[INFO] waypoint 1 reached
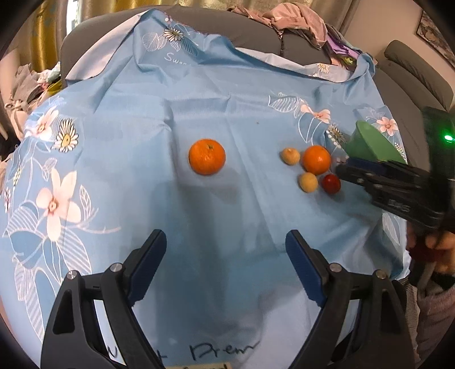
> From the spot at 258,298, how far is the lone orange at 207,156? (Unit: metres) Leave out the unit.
0.15
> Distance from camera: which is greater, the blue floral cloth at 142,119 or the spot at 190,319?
blue floral cloth at 142,119
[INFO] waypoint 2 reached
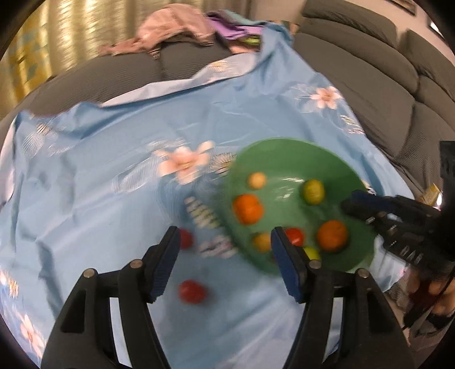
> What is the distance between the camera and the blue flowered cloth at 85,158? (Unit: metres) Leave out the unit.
0.29
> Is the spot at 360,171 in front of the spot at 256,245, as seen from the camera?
No.
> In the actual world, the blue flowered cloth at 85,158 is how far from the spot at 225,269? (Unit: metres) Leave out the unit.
0.37
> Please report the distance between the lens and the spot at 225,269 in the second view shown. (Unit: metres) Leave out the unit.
0.18
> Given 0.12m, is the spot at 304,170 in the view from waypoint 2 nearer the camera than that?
No.
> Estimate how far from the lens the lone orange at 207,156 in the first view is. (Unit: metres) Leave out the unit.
0.18
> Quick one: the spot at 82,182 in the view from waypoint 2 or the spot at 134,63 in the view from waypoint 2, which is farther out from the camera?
spot at 134,63 in the view from waypoint 2
